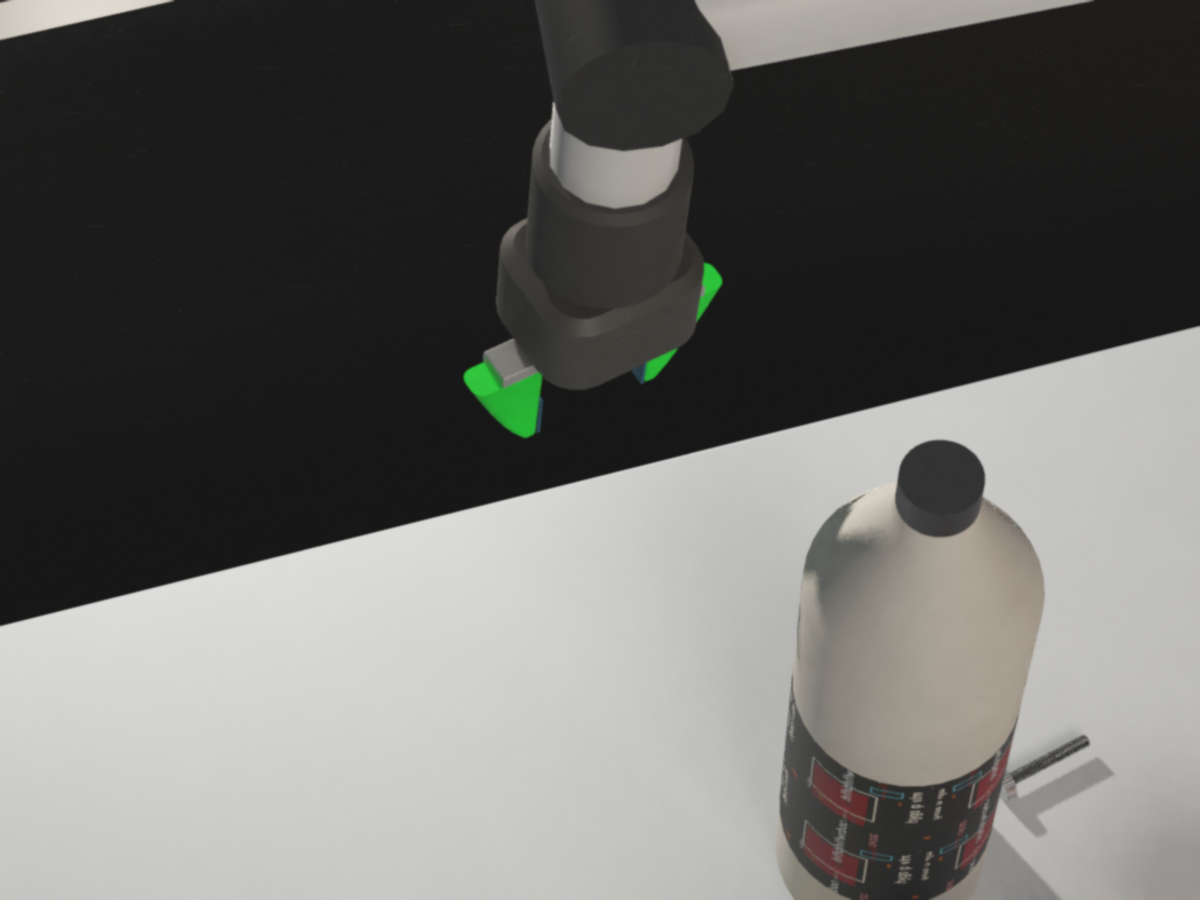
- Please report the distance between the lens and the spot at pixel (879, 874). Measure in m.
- It's roughly 1.34 meters from the lens.
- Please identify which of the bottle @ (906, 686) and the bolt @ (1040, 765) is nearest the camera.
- I'd say the bottle.
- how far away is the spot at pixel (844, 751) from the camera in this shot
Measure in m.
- Depth: 1.26 meters.
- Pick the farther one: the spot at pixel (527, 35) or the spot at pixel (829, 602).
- The spot at pixel (527, 35) lies farther out.
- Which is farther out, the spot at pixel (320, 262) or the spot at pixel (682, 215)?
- The spot at pixel (320, 262) is farther.
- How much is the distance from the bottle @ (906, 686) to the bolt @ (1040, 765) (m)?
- Around 0.25 meters, point to point.
